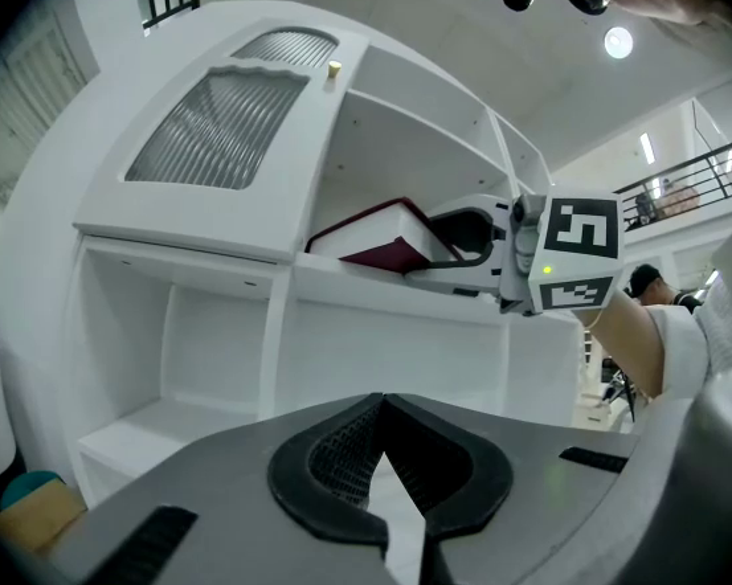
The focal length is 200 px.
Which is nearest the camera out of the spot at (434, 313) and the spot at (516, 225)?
Pretty sure it's the spot at (516, 225).
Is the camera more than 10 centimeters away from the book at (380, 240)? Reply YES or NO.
YES.
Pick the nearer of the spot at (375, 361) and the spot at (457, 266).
The spot at (457, 266) is closer.
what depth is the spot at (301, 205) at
Depth: 18.8 centimeters.
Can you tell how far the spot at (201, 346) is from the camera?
About 32.9 centimeters from the camera.
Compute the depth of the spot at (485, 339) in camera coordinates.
Looks like 56.6 centimeters.
